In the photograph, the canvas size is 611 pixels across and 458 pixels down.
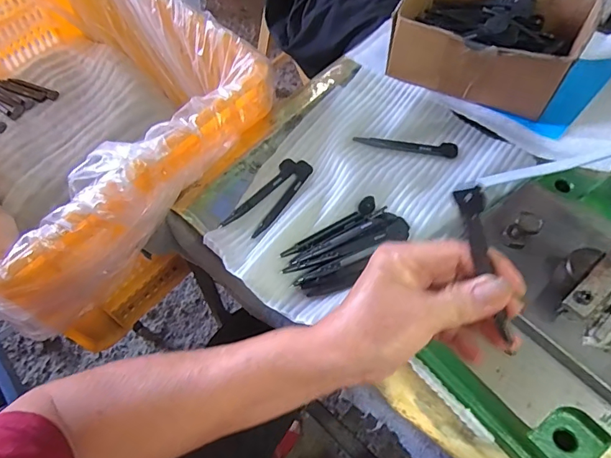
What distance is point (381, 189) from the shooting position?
42.0cm

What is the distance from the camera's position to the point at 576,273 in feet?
1.047

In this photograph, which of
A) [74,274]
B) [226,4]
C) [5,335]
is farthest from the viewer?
[226,4]

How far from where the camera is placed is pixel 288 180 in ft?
1.397

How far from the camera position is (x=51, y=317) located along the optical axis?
0.413 m

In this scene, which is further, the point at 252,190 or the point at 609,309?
the point at 252,190

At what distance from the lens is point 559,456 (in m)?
0.304

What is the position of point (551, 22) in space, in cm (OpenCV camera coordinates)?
(24.1, -20.6, 48.9)

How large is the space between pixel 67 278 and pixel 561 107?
49.2cm

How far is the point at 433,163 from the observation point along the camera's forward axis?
444mm

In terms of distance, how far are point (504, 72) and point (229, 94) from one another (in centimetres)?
25.0

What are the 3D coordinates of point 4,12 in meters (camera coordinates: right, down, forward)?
(-0.434, -0.313, 0.602)

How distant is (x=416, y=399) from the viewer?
0.335 metres

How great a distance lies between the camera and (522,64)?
16.44 inches

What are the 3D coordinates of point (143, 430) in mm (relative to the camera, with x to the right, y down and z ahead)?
(-103, 128, 269)

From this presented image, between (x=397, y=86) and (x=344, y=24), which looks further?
(x=344, y=24)

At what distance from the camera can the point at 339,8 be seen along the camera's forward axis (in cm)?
70.9

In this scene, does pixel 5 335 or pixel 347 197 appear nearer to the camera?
pixel 347 197

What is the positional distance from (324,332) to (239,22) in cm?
124.6

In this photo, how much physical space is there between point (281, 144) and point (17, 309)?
0.294 metres

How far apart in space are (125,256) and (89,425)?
176 mm

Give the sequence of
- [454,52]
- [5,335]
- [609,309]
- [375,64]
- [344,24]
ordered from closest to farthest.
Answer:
[609,309] → [454,52] → [375,64] → [344,24] → [5,335]
